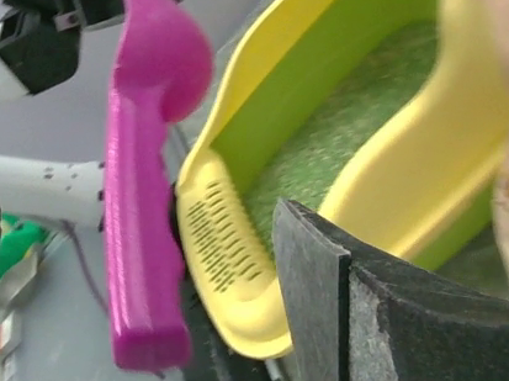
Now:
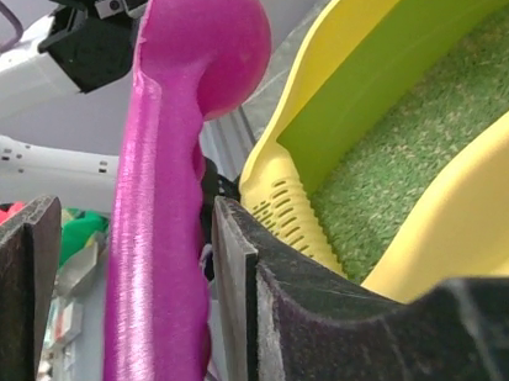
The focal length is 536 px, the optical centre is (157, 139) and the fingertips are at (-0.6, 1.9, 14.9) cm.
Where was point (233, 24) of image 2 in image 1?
[187, 55]
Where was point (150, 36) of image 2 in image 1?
[124, 63]
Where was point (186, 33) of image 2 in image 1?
[152, 62]
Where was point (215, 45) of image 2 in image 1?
[173, 72]
